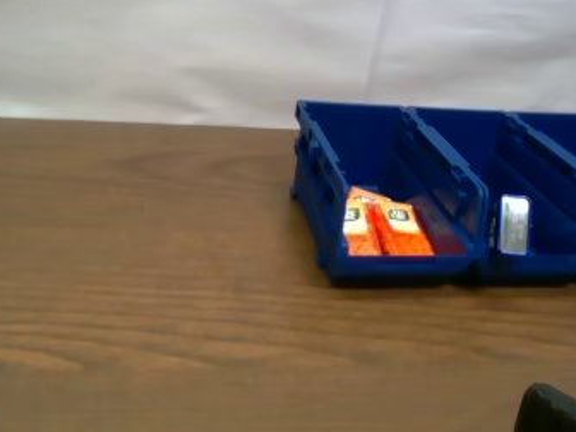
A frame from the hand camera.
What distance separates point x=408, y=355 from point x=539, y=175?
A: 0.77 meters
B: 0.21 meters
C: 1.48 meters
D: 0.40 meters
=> B
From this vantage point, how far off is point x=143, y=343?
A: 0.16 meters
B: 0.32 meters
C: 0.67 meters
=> B
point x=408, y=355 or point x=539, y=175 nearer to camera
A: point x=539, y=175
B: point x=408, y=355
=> B
